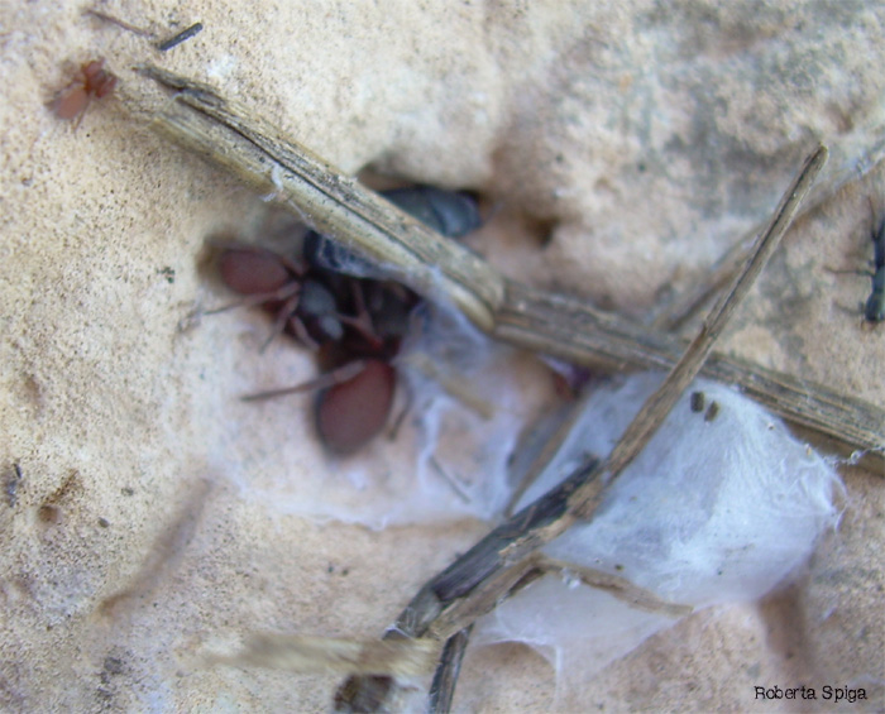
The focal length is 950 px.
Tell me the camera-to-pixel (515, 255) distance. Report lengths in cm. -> 6.0
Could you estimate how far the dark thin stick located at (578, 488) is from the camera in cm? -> 5.1
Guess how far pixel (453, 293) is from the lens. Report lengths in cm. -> 5.5
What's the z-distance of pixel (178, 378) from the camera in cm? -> 5.0
